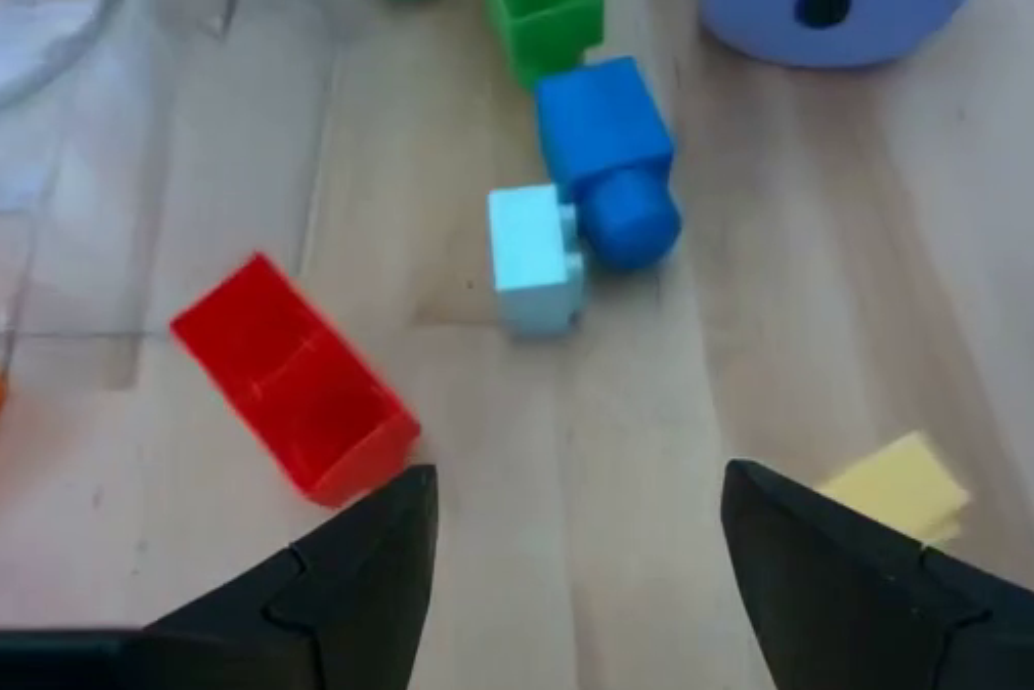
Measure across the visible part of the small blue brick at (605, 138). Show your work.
True span ~ 6.2 cm
Opposite edges: (584, 68), (643, 266)
Apparent span = sqrt((643 - 584)**2 + (266 - 68)**2) = 207 px
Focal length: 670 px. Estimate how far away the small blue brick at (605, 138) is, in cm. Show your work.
Distance from the camera = focal length * true span / apparent span = 670 * 6.2 / 207 = 20.1 cm
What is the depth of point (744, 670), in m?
0.17
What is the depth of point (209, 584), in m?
0.18
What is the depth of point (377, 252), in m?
0.22
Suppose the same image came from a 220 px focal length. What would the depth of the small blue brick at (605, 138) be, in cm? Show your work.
Distance from the camera = focal length * true span / apparent span = 220 * 6.2 / 207 = 6.6 cm
